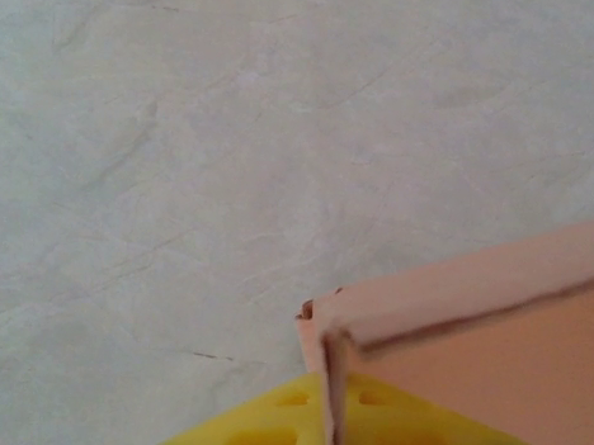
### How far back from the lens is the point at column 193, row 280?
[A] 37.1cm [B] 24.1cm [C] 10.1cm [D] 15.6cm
[B] 24.1cm

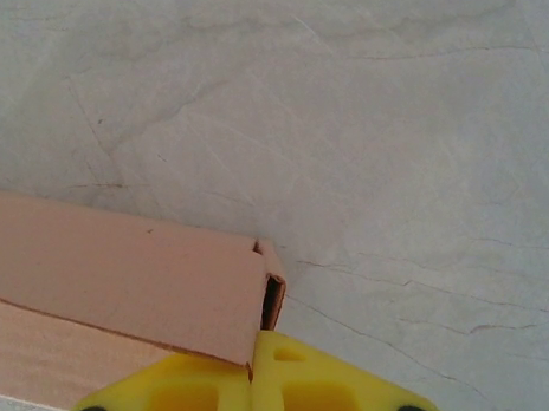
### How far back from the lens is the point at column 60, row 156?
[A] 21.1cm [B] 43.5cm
[A] 21.1cm

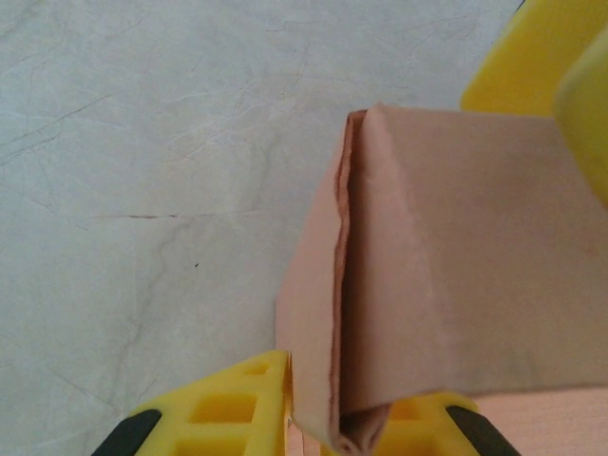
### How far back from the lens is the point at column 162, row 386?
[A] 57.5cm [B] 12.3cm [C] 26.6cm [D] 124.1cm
[B] 12.3cm

